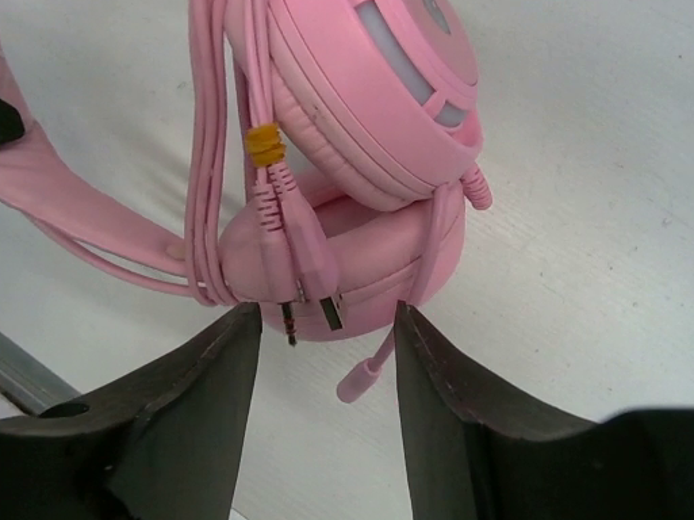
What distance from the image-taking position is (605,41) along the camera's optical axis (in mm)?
298

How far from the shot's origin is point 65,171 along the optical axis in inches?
9.34

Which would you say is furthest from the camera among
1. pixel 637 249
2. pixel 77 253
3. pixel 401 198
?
pixel 637 249

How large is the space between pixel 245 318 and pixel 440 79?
9.0 centimetres

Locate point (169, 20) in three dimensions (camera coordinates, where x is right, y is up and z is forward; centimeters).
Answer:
(-11.3, 15.2, 33.5)

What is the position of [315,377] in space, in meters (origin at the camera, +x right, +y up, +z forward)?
(-0.019, -0.071, 0.322)

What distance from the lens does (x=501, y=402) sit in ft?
0.264

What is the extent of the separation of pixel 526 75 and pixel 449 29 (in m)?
0.148

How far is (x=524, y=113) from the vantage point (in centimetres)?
30.5

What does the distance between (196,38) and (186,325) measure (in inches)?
8.32

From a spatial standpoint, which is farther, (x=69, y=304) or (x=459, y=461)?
(x=69, y=304)

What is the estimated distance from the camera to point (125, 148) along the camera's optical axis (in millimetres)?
339

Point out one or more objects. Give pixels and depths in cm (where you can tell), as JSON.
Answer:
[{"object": "small microphone boom", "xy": [368, 371]}, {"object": "stacked ear cups", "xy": [382, 60], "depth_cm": 14.8}]

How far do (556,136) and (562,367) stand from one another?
13.3cm

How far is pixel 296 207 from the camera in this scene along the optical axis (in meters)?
0.158

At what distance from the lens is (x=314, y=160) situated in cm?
16.4

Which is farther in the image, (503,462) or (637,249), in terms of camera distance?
(637,249)

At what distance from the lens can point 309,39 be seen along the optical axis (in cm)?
14.6
